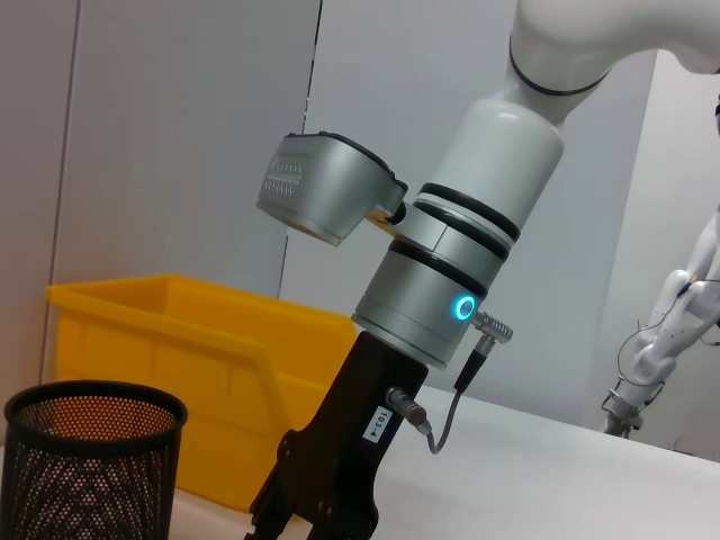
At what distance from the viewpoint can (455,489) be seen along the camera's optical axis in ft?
1.829

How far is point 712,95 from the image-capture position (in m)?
2.135

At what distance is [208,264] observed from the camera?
28.83 inches

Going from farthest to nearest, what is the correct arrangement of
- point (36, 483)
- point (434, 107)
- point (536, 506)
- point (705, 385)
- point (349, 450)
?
point (705, 385)
point (434, 107)
point (536, 506)
point (349, 450)
point (36, 483)

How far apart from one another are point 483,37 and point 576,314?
0.340 metres

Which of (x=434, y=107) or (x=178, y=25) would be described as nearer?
(x=178, y=25)

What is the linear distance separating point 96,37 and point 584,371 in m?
0.614

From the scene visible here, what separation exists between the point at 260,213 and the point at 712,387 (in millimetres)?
1712

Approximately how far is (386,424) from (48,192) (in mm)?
318

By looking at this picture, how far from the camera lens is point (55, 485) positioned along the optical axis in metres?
0.300

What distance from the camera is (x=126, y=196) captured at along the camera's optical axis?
589 mm

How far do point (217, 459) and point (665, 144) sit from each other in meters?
2.104

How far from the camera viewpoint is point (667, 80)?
2.165m

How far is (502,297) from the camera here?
2.693 ft

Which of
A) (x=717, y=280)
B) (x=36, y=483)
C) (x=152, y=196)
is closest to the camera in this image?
(x=36, y=483)

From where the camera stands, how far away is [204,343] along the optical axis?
0.450 m

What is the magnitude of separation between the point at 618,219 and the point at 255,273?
427 millimetres

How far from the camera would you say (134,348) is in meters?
0.477

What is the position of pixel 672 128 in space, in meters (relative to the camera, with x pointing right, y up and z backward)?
(1.004, 0.454, -2.177)

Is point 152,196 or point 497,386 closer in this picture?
point 152,196

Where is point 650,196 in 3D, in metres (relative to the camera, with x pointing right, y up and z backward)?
(0.953, 0.246, -2.210)

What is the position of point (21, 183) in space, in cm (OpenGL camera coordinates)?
(-23.2, 6.3, -48.5)

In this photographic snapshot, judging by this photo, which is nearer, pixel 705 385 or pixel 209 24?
pixel 209 24
